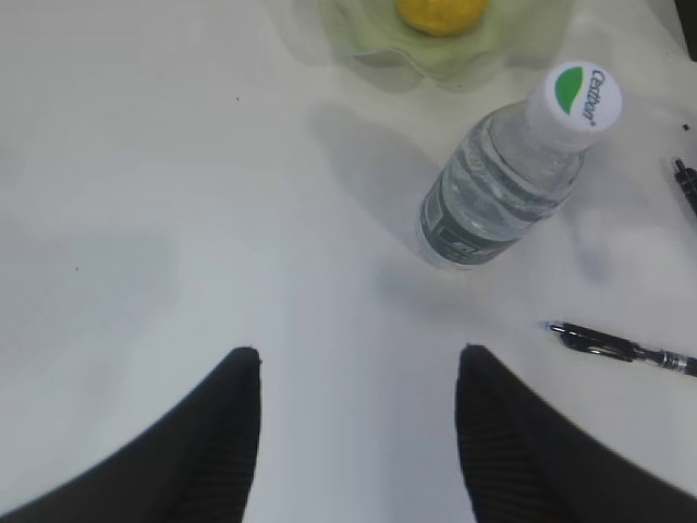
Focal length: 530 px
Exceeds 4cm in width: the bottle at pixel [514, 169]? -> yep
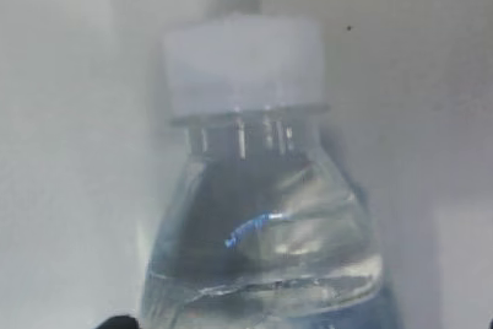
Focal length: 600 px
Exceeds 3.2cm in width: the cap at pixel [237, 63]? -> nope
